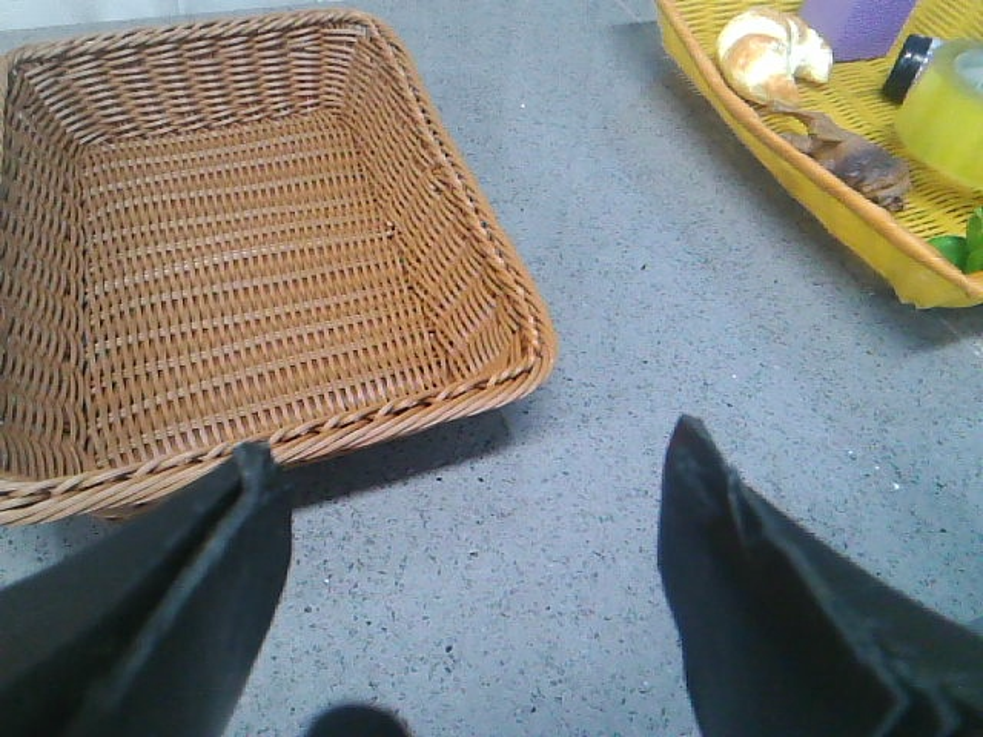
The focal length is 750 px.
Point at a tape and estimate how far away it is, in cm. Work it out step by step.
Location: (940, 115)
Endpoints: (939, 48), (939, 171)
Span in the image = 171 − 48 = 123 px
Real span ≈ 7.8 cm
Depth = focal length × real span ÷ span in the image = 750 × 7.8 ÷ 123 = 47.6 cm
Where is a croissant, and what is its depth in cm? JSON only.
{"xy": [765, 46], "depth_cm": 54.6}
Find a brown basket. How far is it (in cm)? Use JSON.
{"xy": [254, 246], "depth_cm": 42.9}
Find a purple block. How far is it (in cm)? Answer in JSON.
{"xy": [862, 29], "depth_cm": 61.0}
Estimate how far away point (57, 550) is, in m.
0.317
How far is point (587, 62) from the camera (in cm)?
62.6
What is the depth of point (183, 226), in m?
0.436
